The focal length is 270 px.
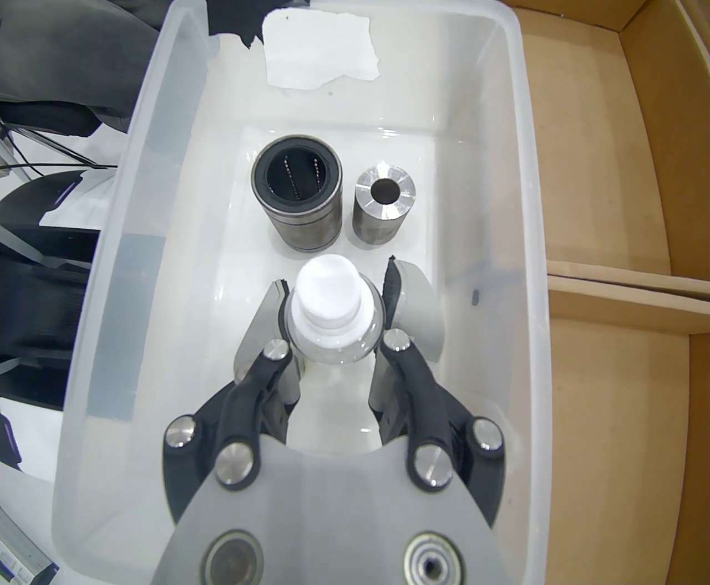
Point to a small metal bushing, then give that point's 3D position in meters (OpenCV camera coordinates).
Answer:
[383,208], at (0.022, -0.045, 0.163)

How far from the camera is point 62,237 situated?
46.2 centimetres

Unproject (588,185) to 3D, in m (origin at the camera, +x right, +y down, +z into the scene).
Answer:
(0.210, -0.083, 0.216)

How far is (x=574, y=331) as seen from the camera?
0.194m

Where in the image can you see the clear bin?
[527, 167]

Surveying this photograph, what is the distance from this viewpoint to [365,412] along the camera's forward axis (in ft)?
0.626

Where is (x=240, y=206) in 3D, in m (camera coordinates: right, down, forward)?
(-0.088, -0.061, 0.217)

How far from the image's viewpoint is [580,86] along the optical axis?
0.234 metres

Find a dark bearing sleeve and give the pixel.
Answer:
(297, 194)

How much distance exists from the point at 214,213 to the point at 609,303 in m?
0.277

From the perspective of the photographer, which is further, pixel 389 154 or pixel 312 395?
pixel 389 154

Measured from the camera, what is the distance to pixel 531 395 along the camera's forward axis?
10.2 centimetres

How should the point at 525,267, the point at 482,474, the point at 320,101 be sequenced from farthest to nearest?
the point at 320,101
the point at 525,267
the point at 482,474

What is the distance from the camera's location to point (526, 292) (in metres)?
0.109

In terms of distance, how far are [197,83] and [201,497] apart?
0.218 meters

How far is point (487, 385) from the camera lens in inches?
5.17

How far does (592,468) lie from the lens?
17.7cm

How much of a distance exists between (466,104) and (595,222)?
0.489ft

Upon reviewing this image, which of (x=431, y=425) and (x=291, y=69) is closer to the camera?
(x=431, y=425)

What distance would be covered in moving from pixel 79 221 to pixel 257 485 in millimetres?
620
